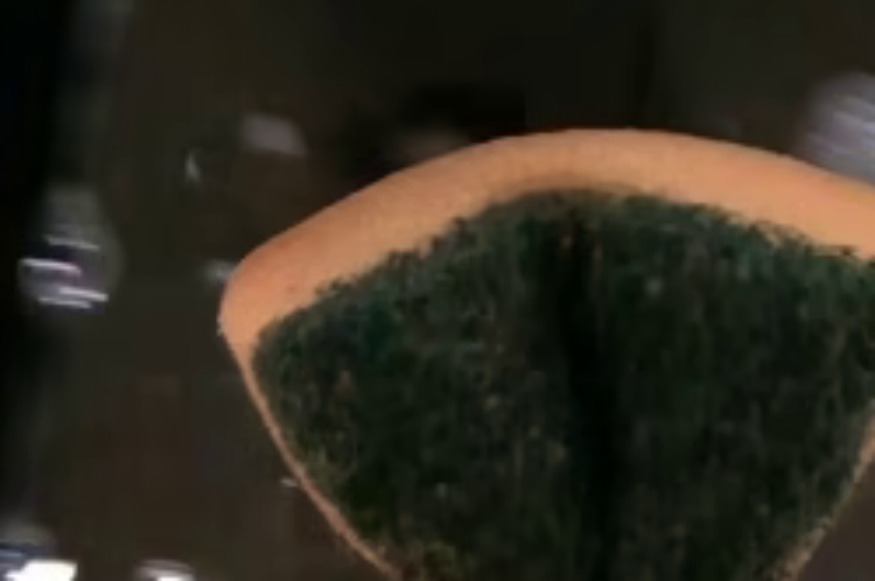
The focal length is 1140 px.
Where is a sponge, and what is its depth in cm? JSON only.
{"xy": [575, 337], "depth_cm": 8.1}
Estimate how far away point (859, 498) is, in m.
0.200
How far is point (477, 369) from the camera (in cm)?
8.1
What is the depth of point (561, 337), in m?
0.081
